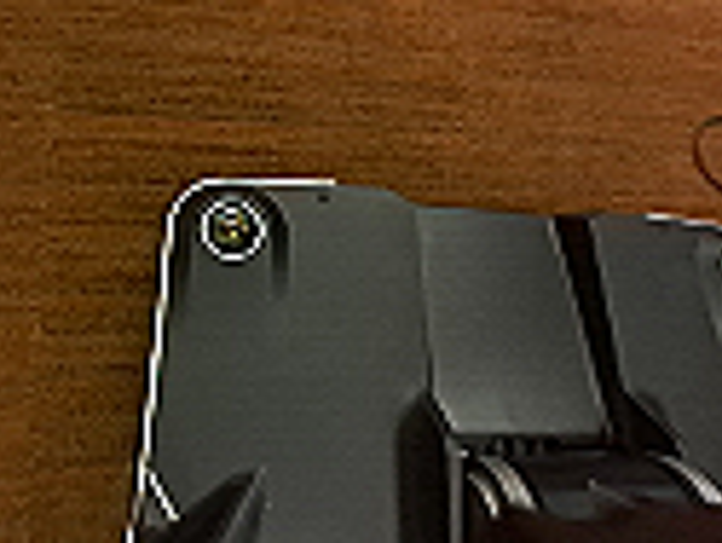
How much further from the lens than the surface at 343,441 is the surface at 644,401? 3.4 in
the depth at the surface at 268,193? 18.7 in
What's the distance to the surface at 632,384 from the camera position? 19.9 in
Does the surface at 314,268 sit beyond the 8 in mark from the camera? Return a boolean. True
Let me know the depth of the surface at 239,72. 27.9 in
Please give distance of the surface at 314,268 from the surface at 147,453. 7.8 in
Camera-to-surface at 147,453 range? 15.3 in
